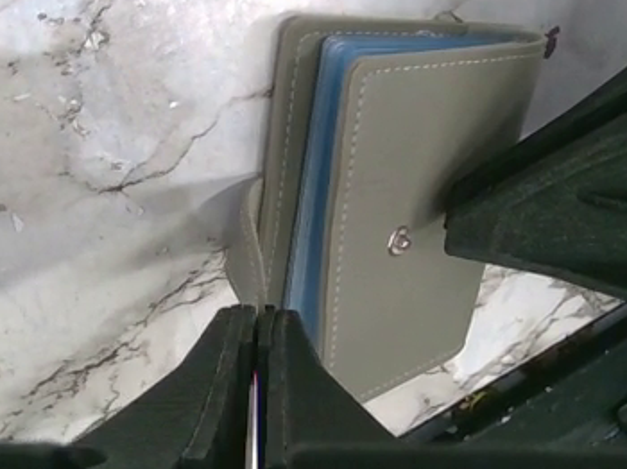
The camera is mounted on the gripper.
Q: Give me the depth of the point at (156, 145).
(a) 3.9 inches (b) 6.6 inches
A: (b) 6.6 inches
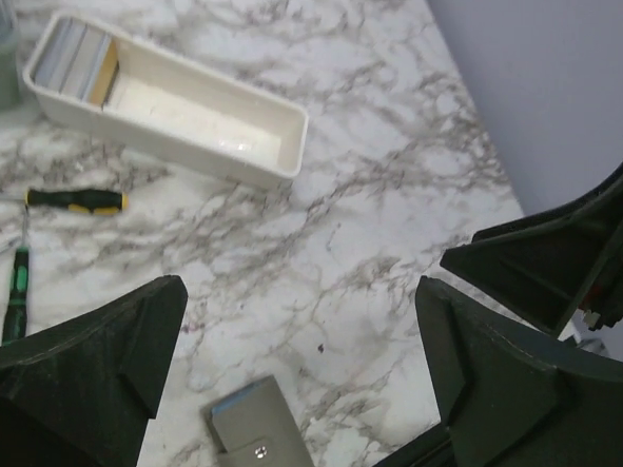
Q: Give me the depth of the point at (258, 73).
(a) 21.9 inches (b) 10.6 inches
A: (a) 21.9 inches
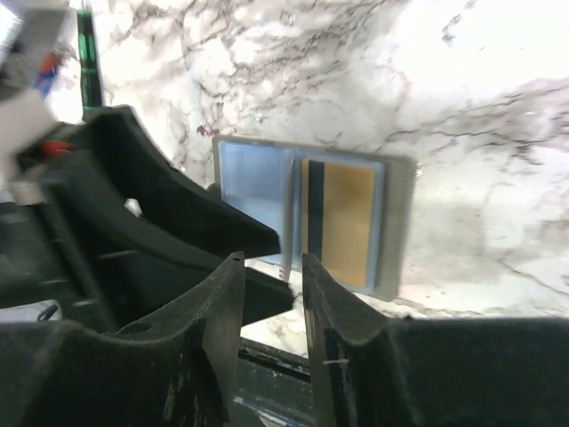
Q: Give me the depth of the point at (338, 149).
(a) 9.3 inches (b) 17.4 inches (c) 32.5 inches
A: (a) 9.3 inches
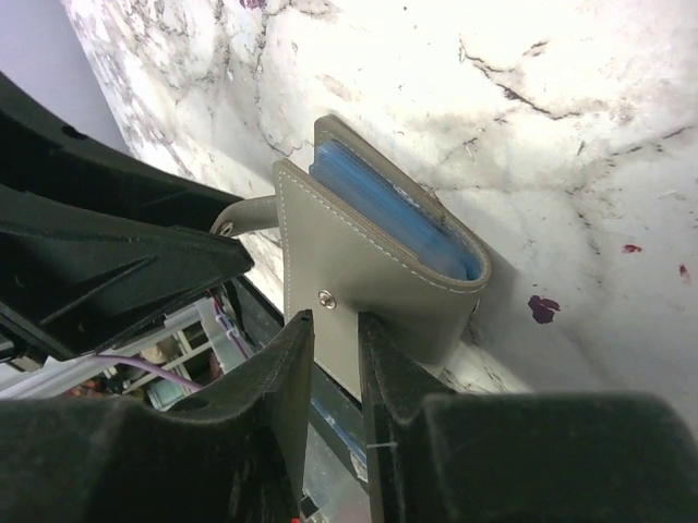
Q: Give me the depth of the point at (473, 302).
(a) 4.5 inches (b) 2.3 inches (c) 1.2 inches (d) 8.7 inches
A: (a) 4.5 inches
